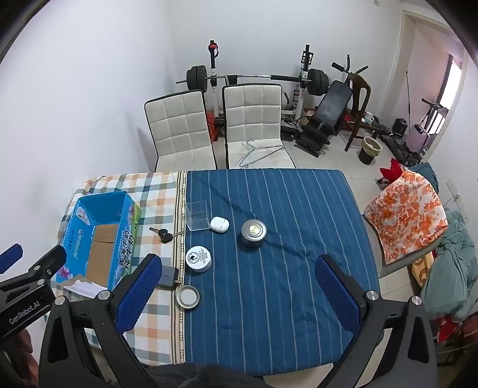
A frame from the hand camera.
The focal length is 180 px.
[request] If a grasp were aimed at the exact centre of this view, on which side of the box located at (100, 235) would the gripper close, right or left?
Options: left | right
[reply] right
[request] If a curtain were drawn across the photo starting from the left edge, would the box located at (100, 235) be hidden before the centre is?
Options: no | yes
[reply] yes
